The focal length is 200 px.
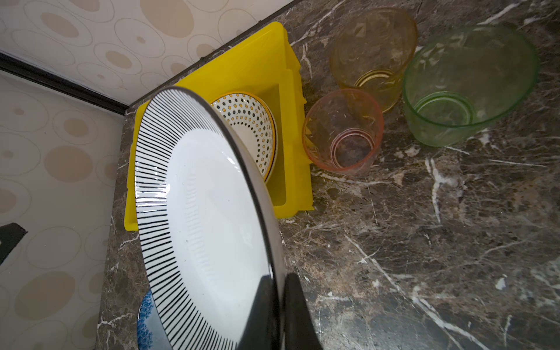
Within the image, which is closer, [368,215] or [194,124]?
[194,124]

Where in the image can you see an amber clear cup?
[372,55]

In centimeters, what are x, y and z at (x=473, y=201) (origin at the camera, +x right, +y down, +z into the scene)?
(20.9, 2.8, 21.2)

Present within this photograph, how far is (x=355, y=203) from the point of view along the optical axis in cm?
27.1

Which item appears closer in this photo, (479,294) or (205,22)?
(479,294)

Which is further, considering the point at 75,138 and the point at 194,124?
the point at 75,138

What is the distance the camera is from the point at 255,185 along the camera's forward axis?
83 mm

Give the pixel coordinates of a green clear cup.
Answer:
(466, 81)

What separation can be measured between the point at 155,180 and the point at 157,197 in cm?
1.7

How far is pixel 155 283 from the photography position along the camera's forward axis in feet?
0.63

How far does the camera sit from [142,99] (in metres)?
0.67

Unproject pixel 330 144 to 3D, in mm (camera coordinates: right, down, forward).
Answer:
(76, -40, 297)

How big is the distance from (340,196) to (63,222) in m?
0.78

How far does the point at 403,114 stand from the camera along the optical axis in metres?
0.26

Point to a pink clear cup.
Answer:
(342, 134)

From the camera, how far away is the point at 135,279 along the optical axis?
19.54 inches

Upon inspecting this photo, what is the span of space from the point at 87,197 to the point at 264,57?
2.319 ft

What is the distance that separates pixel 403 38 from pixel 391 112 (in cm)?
8.7

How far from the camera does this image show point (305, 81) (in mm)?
341

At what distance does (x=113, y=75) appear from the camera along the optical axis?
1.942ft
